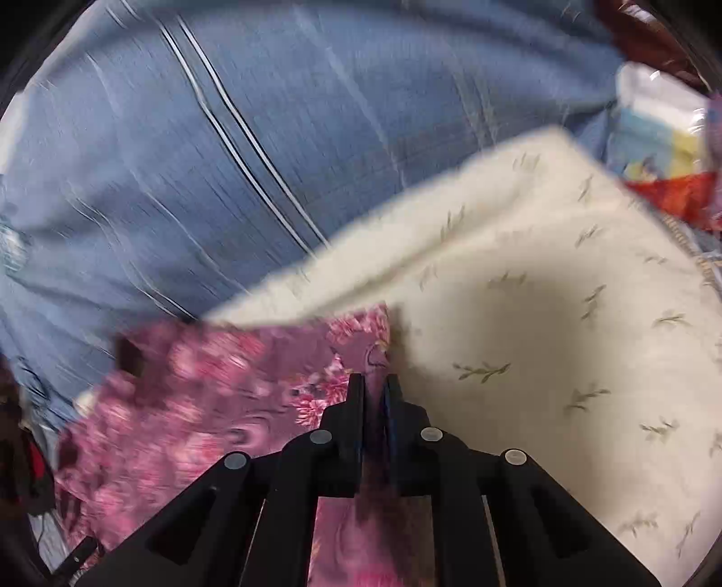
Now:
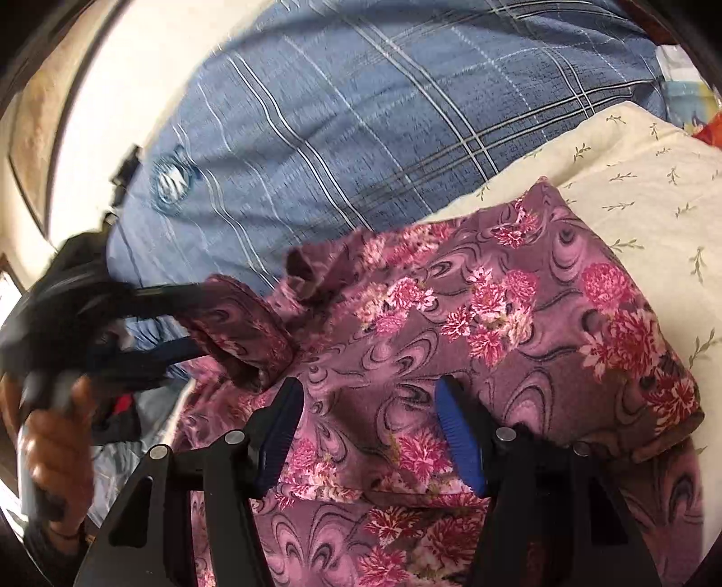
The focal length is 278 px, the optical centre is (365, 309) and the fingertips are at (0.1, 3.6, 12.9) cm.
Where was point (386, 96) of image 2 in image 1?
[172, 142]
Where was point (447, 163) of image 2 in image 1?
[253, 233]
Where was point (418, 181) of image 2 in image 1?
[220, 259]
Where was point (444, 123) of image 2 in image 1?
[245, 181]
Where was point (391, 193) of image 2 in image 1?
[193, 276]
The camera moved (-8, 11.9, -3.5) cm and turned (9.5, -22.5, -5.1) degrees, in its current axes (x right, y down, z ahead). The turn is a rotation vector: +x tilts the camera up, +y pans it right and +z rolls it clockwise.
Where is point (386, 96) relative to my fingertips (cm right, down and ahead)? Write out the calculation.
Same point in image 1: (172, 142)
Lens distortion: too large to triangulate
Depth ~ 21.7 cm
Right of the camera ~ 2.1 cm
Down from the camera ~ -21.3 cm
From the fingertips = (right, down, depth) - fingertips = (2.1, -21.3, 21.7) - (0.1, 3.6, 12.9) = (2.0, -24.9, 8.8) cm
Between the fingers? no
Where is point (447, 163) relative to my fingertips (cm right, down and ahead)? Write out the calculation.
Same point in image 1: (253, 233)
Lens distortion: too large to triangulate
Depth ~ 23.4 cm
Right of the camera ~ 7.9 cm
Down from the camera ~ -14.2 cm
From the fingertips = (right, down, depth) - fingertips = (7.9, -14.2, 23.4) - (0.1, 3.6, 12.9) = (7.8, -17.8, 10.5) cm
Between the fingers? no
